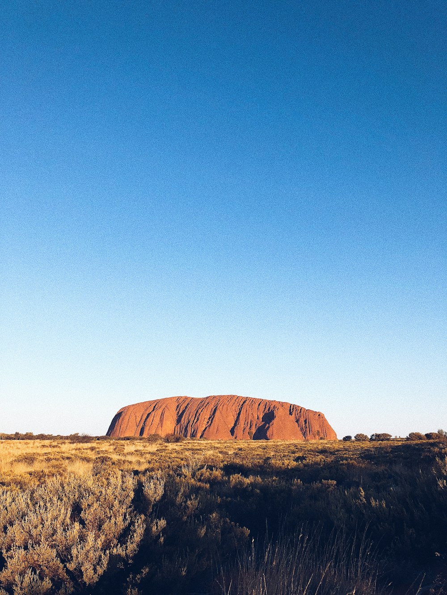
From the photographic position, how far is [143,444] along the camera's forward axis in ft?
115

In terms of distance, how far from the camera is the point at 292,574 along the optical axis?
399 cm

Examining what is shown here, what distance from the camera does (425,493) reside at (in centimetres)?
664

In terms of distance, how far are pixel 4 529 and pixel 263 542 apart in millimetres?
4397

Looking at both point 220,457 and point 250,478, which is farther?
point 220,457

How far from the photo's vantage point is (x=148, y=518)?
5648mm

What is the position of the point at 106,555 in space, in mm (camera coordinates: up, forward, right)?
(-3477, 4664, -1573)

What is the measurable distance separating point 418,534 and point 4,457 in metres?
21.0

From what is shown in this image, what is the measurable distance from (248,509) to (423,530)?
3.41 m

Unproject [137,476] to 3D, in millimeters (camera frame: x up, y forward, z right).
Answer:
(-4990, 9648, -2408)

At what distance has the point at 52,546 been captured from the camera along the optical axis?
489cm

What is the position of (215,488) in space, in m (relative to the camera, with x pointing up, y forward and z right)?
(-5.02, 9.09, -0.22)

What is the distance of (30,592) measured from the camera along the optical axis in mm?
4168

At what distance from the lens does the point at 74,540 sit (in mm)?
4871

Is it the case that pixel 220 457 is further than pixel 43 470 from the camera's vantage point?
Yes

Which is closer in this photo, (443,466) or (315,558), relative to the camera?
(315,558)

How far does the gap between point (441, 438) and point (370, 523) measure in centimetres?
3829

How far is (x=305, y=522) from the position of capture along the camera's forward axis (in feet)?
22.4

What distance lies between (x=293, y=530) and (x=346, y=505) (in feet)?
3.88

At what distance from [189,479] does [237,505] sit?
2543mm

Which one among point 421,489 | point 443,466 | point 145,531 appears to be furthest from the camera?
point 443,466

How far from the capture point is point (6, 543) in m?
4.96

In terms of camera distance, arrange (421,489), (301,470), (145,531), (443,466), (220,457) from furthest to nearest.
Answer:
(220,457) > (301,470) > (443,466) > (421,489) > (145,531)
